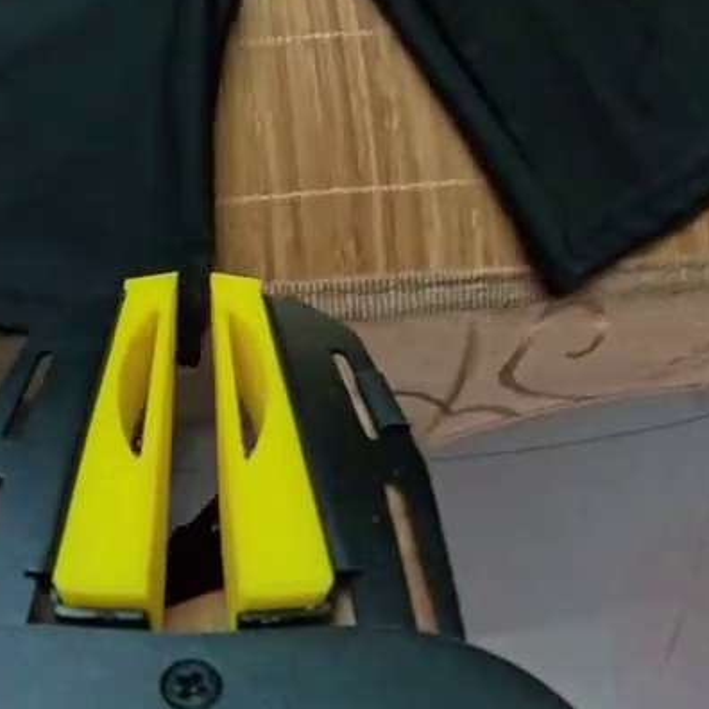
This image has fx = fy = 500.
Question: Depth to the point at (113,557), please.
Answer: 5.9 centimetres

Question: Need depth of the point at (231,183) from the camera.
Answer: 16.9 centimetres

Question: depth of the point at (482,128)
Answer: 17.7 centimetres

